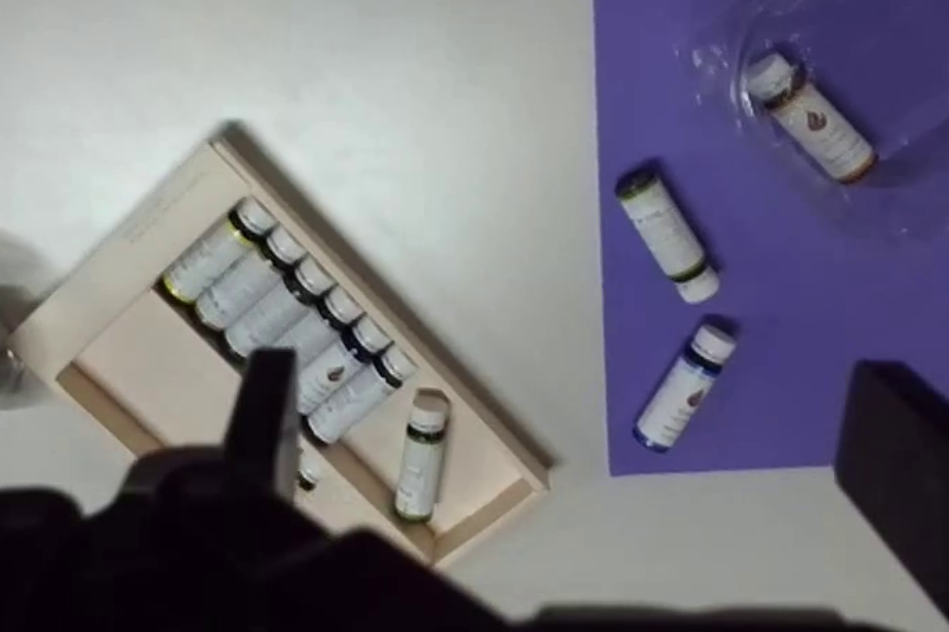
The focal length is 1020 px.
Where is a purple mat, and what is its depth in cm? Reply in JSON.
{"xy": [948, 327], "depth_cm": 58.0}
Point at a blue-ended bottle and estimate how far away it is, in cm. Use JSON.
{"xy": [685, 387], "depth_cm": 58.0}
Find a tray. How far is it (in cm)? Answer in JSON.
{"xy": [484, 466], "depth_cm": 63.1}
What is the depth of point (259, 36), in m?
0.552
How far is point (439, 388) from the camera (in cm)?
61.2
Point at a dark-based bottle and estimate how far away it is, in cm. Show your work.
Location: (665, 234)
Edges: (629, 175), (710, 298)
Size in the image = √((710 - 629)² + (298 - 175)²) = 147 px
Actual size ≈ 8.4 cm
Depth = focal length · actual size / size in the image = 1020 · 8.4 / 147 = 58.3 cm
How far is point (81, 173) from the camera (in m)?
0.586
